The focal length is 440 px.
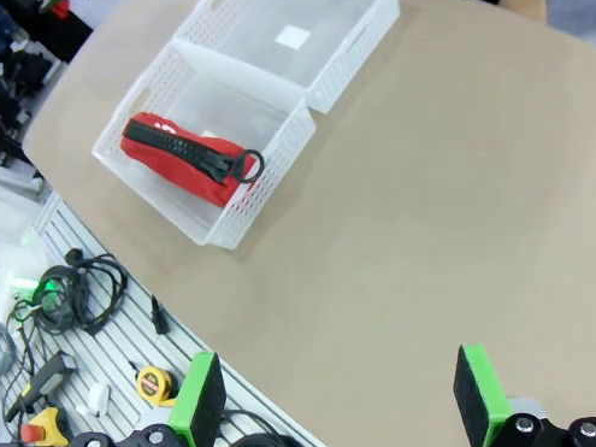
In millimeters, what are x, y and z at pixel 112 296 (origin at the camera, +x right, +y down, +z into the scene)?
(-355, 137, 778)

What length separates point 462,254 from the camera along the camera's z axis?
44.6 cm

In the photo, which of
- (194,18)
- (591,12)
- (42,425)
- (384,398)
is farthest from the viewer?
(591,12)

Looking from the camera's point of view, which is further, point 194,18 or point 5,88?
point 5,88

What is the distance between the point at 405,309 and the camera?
453mm

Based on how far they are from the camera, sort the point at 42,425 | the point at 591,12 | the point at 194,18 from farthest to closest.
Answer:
the point at 591,12, the point at 42,425, the point at 194,18

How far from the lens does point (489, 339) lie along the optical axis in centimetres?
40.9

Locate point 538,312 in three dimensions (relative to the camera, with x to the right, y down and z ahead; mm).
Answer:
(246, 91, 397)

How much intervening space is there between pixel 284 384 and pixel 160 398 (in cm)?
27.9

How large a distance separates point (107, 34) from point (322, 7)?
526 mm

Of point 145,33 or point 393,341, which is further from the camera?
point 145,33

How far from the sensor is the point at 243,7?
686 mm

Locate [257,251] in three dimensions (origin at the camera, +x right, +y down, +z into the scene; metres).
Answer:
(-0.051, 0.034, 0.543)

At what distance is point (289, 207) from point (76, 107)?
1.858 ft

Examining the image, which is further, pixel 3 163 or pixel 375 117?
pixel 3 163

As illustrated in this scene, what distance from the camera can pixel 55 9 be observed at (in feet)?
4.99

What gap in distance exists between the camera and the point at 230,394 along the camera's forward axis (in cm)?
64.2

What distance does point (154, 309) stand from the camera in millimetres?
726

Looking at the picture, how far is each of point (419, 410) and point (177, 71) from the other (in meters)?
0.59

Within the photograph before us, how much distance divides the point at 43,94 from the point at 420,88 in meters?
2.95

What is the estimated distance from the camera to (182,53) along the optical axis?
646 mm

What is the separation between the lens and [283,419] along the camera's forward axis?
1.977ft

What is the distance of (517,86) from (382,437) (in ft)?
1.45
